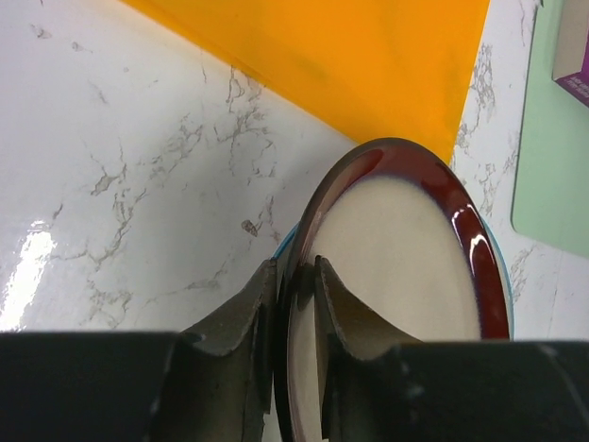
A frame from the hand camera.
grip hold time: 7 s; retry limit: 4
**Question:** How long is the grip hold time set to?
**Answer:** 7 seconds

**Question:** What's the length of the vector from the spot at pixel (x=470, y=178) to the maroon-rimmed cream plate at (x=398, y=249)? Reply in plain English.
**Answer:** The 3D distance between the spot at pixel (x=470, y=178) and the maroon-rimmed cream plate at (x=398, y=249) comes to 11.7 cm.

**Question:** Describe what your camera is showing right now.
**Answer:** My black gripper is at the edge of a cream plate with a dark red rim, which sits over something blue on a marbled white surface, with an orange sheet and a pale green mat nearby.

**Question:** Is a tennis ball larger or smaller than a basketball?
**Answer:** A tennis ball is smaller than a basketball.

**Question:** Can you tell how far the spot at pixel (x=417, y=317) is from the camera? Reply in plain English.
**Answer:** From where the picture was taken, the spot at pixel (x=417, y=317) is about 21.1 cm away.

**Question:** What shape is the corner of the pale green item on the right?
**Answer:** Its corner is rounded.

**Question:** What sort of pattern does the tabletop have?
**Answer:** It has a marble pattern with thin grey veins.

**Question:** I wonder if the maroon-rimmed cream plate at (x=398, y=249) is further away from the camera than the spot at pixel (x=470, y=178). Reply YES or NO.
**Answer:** NO

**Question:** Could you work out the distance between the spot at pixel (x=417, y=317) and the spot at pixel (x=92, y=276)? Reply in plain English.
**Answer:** The segment joining the spot at pixel (x=417, y=317) and the spot at pixel (x=92, y=276) has a length of 17.0 cm.

